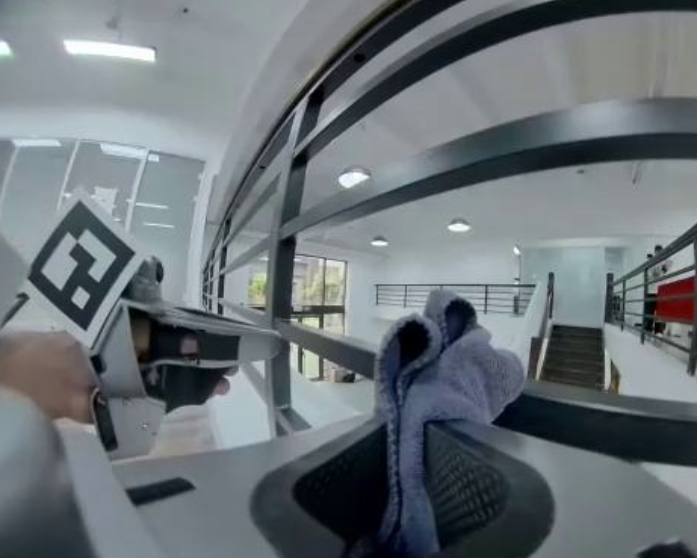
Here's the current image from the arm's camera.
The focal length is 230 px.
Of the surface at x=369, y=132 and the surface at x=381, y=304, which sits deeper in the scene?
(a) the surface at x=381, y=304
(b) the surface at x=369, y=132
(a) the surface at x=381, y=304
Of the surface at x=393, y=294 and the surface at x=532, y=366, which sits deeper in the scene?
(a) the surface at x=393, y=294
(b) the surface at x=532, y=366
(a) the surface at x=393, y=294
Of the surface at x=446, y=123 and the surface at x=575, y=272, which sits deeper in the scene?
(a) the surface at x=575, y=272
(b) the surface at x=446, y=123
(a) the surface at x=575, y=272
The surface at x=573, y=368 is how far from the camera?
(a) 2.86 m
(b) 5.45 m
(a) 2.86 m
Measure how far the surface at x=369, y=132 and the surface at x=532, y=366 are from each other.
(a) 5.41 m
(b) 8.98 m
(a) 5.41 m
